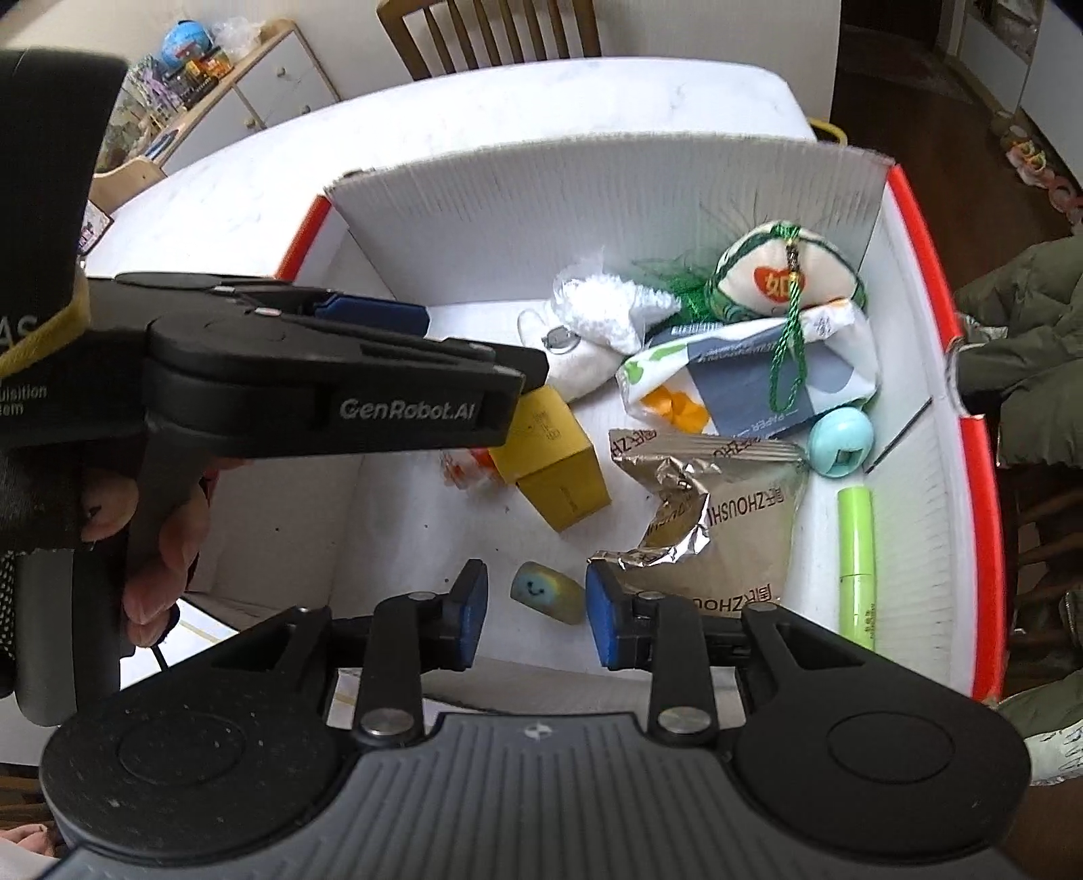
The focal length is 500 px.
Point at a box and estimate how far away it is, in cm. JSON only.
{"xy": [547, 456], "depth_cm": 17.1}
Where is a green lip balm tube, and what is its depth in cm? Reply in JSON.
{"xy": [855, 502], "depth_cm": 18.9}
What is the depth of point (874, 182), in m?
0.153
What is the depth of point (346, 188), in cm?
21.3
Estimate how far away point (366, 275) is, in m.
0.259
